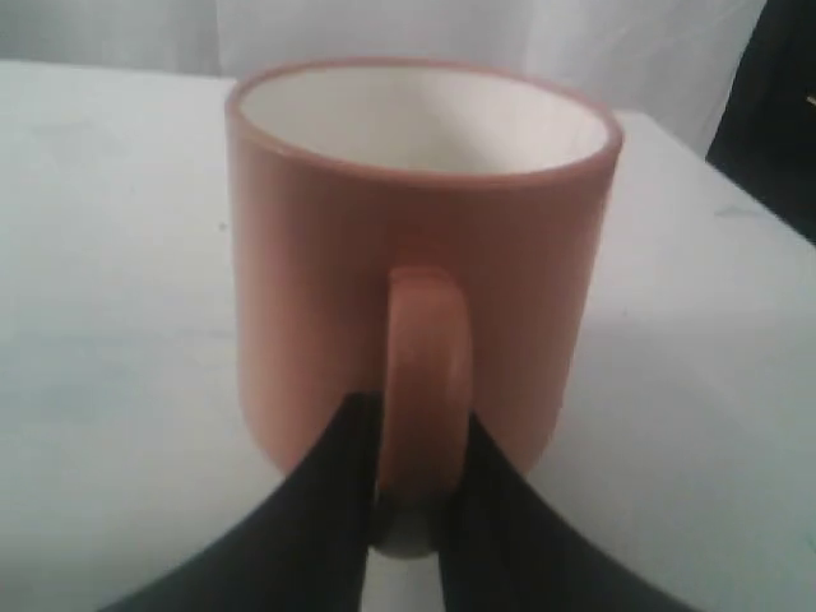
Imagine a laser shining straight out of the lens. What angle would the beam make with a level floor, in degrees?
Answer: 35°
